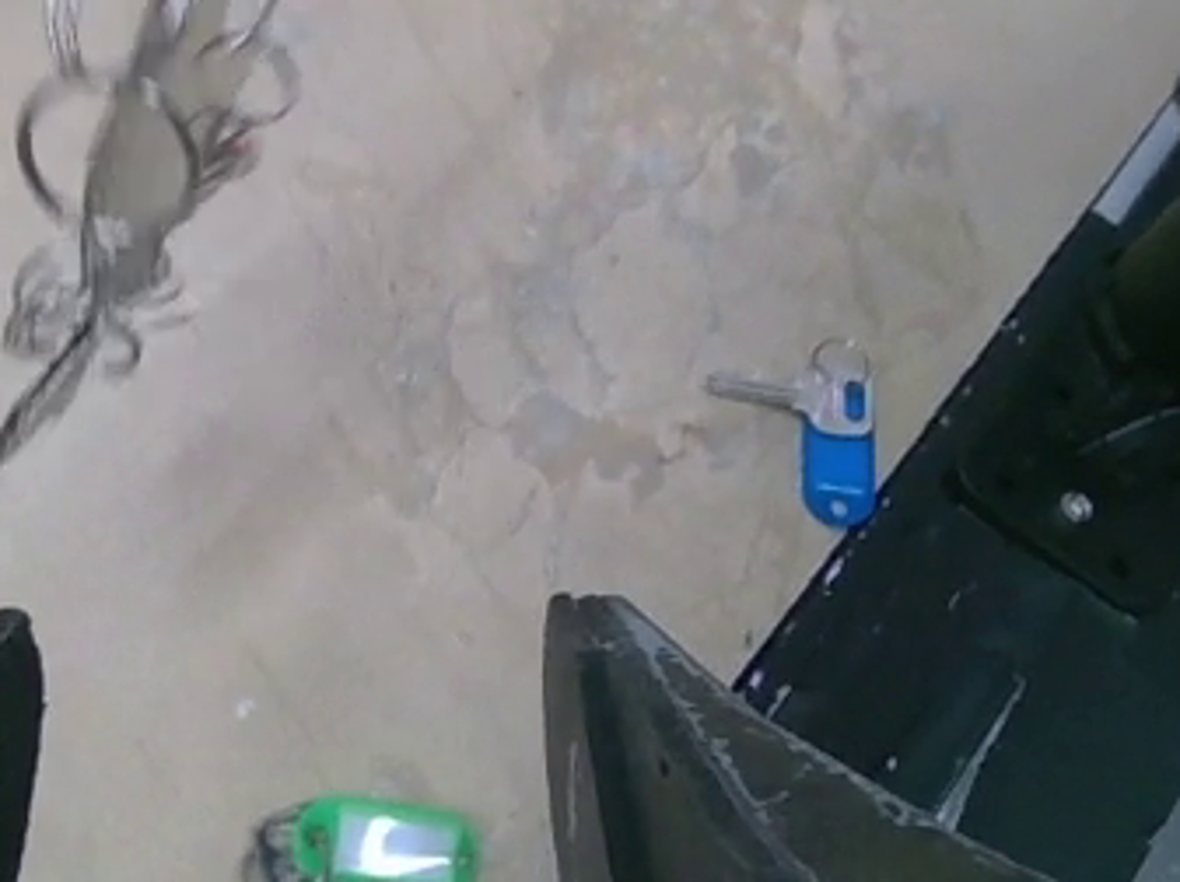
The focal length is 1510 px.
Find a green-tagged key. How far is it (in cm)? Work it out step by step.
Pixel: (397, 848)
Edge pixels: (292, 838), (476, 858)
Size in pixels = √((476 − 292)² + (858 − 838)²) = 185 px
Actual size ≈ 4.8 cm
Distance = focal length × actual size ÷ size in pixels = 1510 × 4.8 ÷ 185 = 39.2 cm
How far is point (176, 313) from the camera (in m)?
0.454
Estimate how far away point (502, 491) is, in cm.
44.0
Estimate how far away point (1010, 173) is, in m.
0.521
